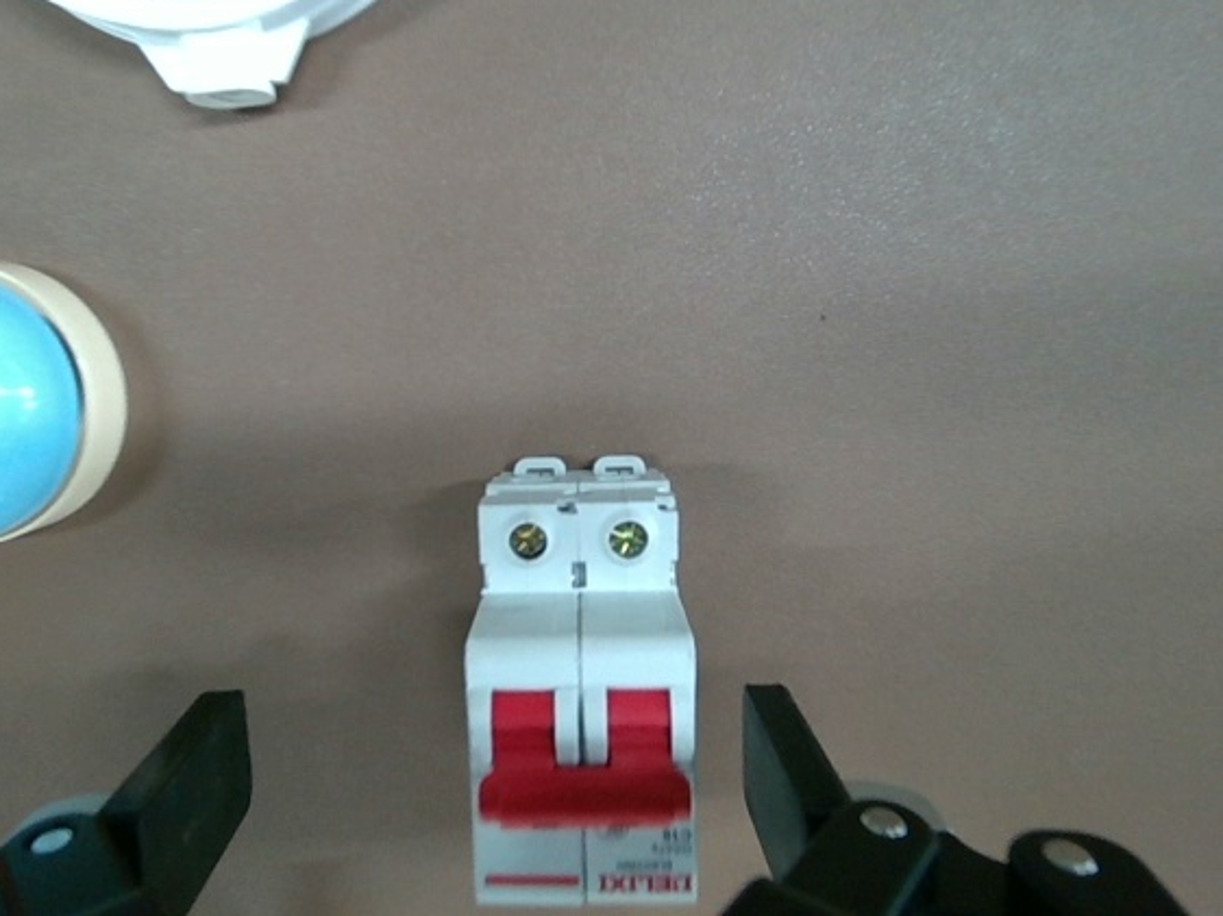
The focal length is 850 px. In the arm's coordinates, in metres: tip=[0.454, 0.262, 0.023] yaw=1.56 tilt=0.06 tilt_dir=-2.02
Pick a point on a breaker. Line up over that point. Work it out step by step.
Breaker: pixel (579, 686)
Where the gripper would land: (495, 703)
Offset right in the picture: about 0.017 m
Offset up in the picture: about 0.018 m
Picture right, in the arm's axes = (cos(yaw), sin(yaw)) = (cos(1.56), sin(1.56)) = (0.011, 1.000)
Picture up, in the arm's axes = (-sin(yaw), cos(yaw)) = (-1.000, 0.011)
Move = offset right * picture right + offset up * picture up = 0.017 * (0.011, 1.000) + 0.018 * (-1.000, 0.011) = (-0.018, 0.017) m
New position = tip + move = (0.454, 0.262) + (-0.018, 0.017) = (0.436, 0.279) m
Distance to move = sqrt((-0.018)^2 + 0.017^2) = 0.025 m
Already lined up (within 0.02 m)? 0.025 >= 0.02, so no
